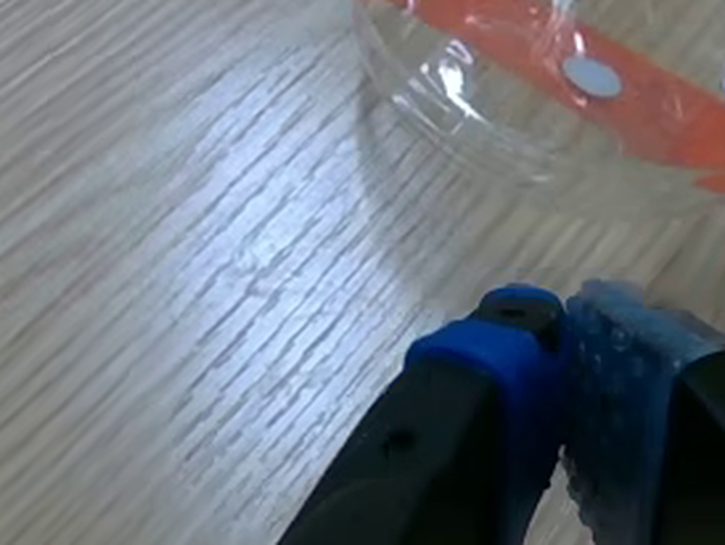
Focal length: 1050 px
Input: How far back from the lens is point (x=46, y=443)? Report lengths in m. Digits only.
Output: 0.160
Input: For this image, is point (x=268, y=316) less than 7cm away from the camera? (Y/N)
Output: N
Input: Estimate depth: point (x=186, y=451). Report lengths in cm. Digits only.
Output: 15.9
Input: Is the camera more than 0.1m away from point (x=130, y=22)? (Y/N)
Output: Y
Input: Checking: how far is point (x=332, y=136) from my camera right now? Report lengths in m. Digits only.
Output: 0.190
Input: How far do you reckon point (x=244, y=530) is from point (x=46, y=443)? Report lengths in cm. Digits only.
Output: 3.3
